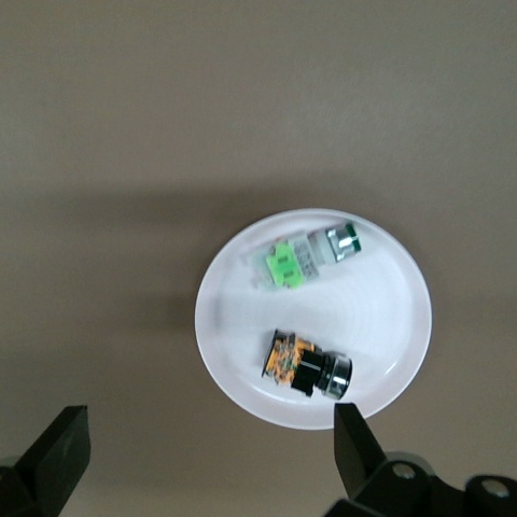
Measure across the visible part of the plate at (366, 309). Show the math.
Real size ≈ 18.5 cm
Edge pixels: (195, 319), (431, 319)
Apparent size = 431 - 195 = 236 px
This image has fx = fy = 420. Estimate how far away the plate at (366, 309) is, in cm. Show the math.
Distance = focal length · real size / apparent size = 420 · 18.5 / 236 = 32.9 cm
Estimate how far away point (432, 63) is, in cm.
29.2
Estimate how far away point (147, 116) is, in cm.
32.2
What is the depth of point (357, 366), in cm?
34.8
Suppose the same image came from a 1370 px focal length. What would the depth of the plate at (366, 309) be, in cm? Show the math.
Distance = focal length · real size / apparent size = 1370 · 18.5 / 236 = 107.4 cm
